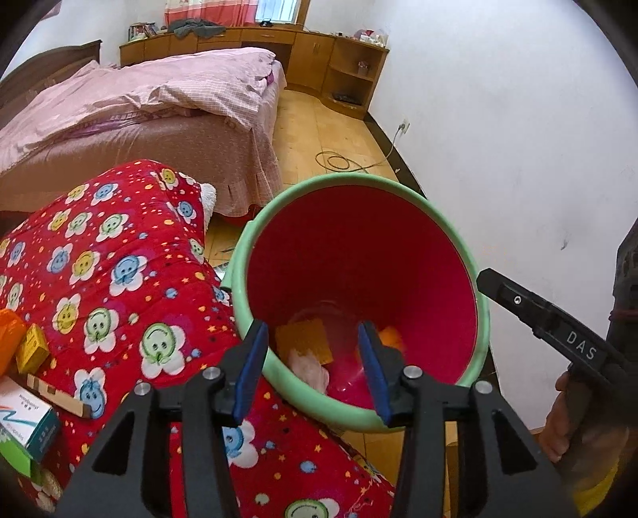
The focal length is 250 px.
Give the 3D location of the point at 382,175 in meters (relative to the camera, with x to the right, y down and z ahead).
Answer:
(0.421, -0.557, 1.453)

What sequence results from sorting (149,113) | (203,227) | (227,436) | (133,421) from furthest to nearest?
1. (149,113)
2. (203,227)
3. (227,436)
4. (133,421)

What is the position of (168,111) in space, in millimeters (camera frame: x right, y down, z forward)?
(-448, -460, 536)

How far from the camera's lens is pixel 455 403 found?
6.2cm

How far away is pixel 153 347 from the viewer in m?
0.130

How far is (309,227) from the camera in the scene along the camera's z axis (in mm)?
268

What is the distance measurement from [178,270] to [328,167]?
1.337m

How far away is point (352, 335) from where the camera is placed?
1.251 ft

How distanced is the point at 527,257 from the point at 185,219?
945mm

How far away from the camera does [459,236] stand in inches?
9.46

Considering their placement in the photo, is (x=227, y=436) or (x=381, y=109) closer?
(x=227, y=436)

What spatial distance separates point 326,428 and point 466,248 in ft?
0.737

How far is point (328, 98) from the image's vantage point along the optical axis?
82.15 inches

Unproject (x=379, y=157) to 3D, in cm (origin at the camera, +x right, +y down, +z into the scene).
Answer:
(45.6, -76.6, 161.8)

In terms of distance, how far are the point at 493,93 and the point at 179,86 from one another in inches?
46.26

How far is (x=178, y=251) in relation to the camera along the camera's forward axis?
0.180 meters

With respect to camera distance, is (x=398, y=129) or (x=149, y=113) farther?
(x=398, y=129)

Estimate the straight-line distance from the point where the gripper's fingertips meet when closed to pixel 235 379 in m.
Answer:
0.063

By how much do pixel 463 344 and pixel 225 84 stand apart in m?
0.812

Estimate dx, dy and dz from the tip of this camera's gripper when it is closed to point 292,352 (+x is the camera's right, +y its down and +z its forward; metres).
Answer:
(-0.034, 0.091, 0.202)

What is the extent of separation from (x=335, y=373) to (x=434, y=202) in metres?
1.085

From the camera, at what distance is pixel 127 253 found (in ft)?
0.541

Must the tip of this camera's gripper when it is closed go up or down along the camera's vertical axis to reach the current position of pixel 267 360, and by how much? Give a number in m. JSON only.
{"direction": "down", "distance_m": 0.023}

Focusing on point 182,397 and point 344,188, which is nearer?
point 182,397

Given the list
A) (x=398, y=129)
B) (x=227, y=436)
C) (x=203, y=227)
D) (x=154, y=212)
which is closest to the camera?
(x=227, y=436)

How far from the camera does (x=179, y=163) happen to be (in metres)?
0.624

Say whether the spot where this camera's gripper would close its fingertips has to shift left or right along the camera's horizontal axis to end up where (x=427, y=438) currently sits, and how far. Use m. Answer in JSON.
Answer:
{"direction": "right", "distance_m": 0.029}
